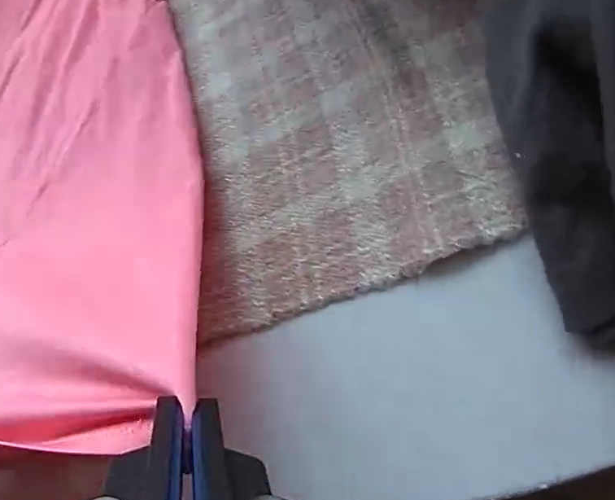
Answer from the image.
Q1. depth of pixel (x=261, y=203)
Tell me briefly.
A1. From where the picture was taken, pixel (x=261, y=203) is about 7.7 in away.

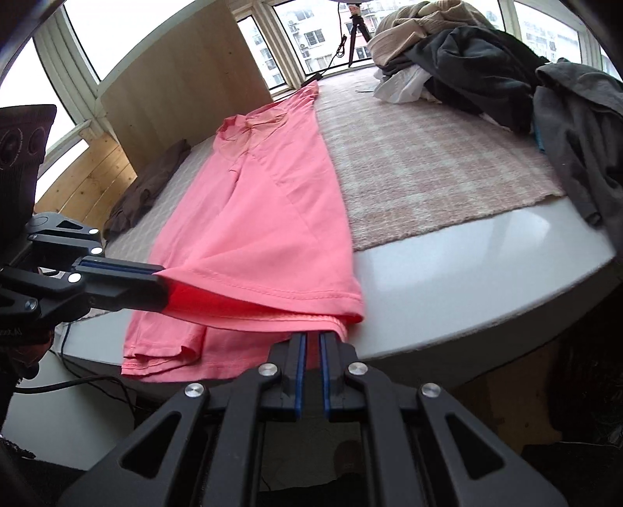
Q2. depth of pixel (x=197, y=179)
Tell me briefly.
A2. From where the picture was taken, pixel (x=197, y=179) is about 13.9 in away.

